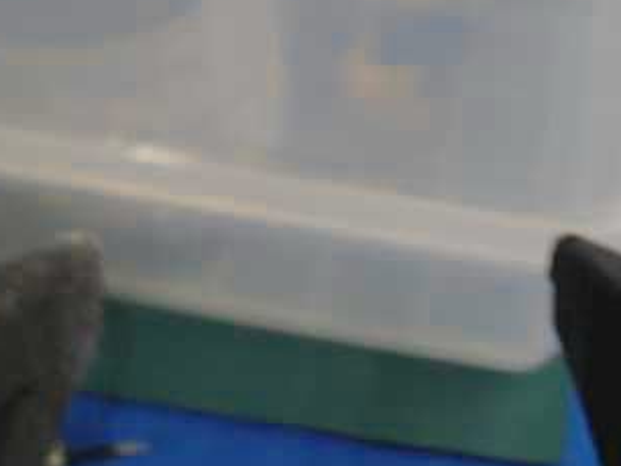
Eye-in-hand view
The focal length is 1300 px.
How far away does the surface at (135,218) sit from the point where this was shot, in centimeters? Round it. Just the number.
27

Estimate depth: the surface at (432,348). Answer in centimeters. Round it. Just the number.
30

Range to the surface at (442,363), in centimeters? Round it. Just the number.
31

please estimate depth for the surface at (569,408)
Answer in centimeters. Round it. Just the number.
30

